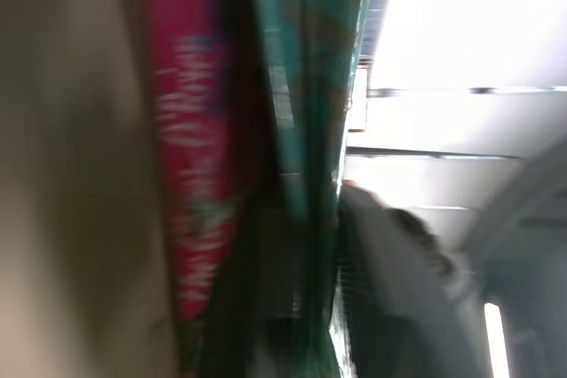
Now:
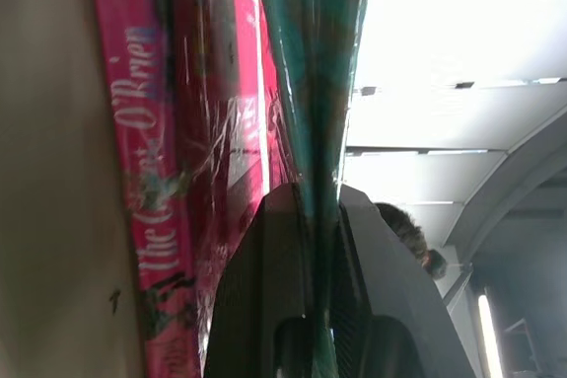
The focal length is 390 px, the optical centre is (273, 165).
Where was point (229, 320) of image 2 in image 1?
on the gripper
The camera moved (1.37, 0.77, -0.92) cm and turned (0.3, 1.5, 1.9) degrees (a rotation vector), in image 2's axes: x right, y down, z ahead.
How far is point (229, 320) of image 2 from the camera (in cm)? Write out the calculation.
Same point in image 1: it moves with the camera, so can't triangulate
Depth ≈ 6.2 cm
